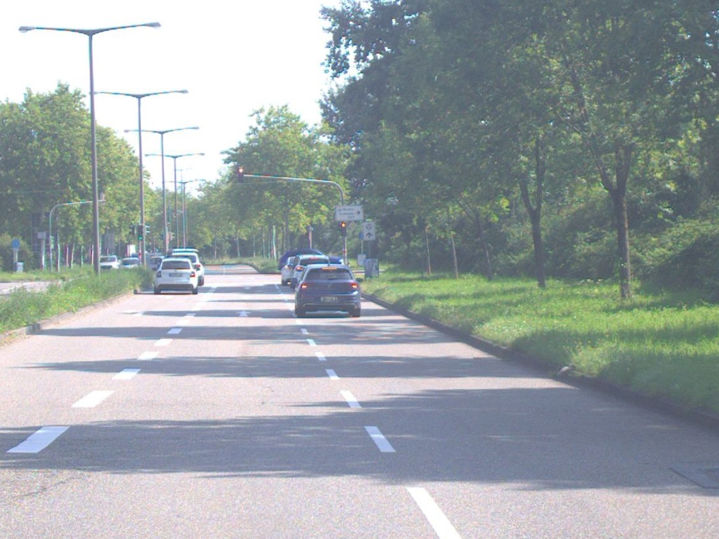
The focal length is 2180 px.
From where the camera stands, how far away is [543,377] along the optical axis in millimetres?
29339

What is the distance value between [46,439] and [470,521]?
22.3ft

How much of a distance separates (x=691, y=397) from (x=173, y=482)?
849 cm

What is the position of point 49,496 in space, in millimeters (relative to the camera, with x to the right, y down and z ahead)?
(-1999, 1455, 14008)

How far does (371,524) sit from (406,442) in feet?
19.2

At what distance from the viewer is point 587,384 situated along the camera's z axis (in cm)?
2756

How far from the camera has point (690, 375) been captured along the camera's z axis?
22972 mm

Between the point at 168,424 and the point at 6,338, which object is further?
the point at 6,338

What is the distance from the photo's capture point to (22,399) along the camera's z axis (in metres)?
24.1

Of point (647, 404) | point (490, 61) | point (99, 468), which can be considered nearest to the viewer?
point (99, 468)

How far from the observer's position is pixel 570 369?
98.3 feet

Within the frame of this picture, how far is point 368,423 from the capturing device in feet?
67.7

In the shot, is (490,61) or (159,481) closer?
(159,481)

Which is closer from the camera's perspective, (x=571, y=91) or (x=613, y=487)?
(x=613, y=487)

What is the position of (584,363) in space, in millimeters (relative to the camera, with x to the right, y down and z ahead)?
(3092, 1286, 29982)

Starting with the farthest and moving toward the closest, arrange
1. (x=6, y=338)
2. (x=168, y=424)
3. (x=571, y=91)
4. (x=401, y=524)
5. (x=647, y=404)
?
(x=571, y=91) > (x=6, y=338) > (x=647, y=404) > (x=168, y=424) > (x=401, y=524)

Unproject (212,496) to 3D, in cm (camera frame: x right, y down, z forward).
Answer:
(-95, 146, 1404)

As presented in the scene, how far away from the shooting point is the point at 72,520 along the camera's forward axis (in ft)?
41.7

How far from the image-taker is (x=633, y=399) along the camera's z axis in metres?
24.9

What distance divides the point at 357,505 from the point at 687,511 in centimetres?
201

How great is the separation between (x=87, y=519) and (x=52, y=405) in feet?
34.0

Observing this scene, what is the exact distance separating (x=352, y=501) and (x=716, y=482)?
2.97 meters

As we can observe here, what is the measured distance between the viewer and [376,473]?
15748 mm
